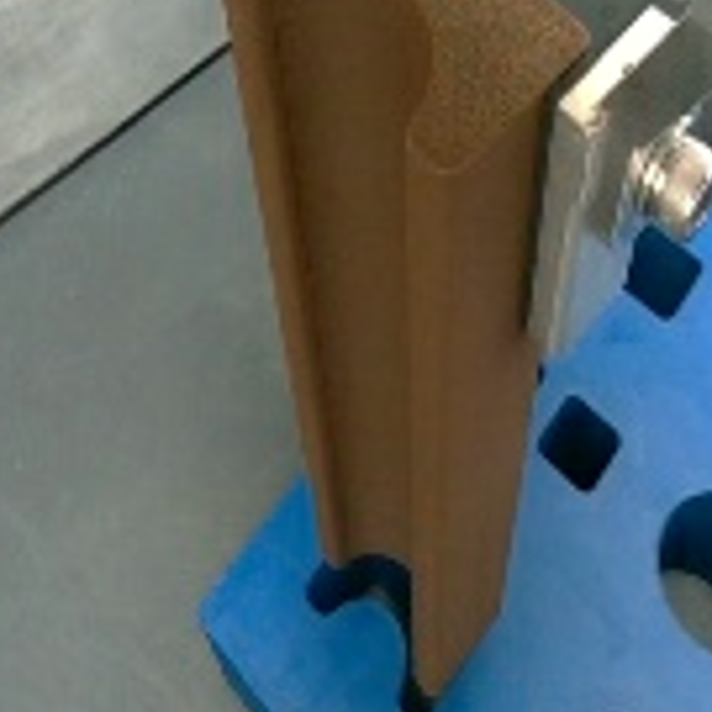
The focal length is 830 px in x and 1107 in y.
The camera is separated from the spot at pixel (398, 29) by 12 centimetres.
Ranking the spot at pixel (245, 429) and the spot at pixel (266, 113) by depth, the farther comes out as the spot at pixel (245, 429).
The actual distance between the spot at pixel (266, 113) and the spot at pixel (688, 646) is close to 19 centimetres.
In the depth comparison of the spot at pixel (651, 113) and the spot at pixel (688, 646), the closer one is the spot at pixel (651, 113).
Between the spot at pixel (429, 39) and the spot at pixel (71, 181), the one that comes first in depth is the spot at pixel (429, 39).
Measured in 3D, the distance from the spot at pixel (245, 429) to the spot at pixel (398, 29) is 24 centimetres.
